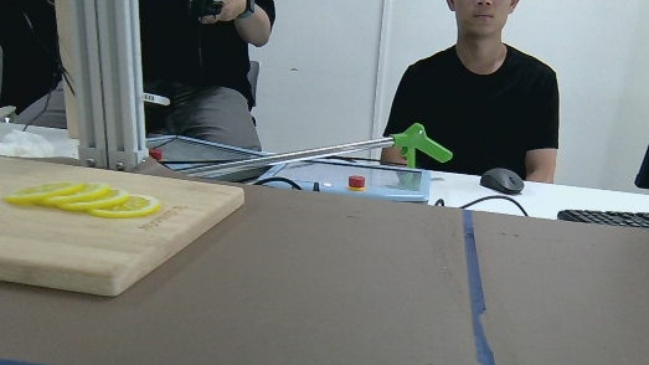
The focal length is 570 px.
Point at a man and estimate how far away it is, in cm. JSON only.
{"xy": [480, 96], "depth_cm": 159.1}
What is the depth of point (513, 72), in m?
1.59
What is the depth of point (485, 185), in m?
1.24
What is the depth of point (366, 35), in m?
2.38
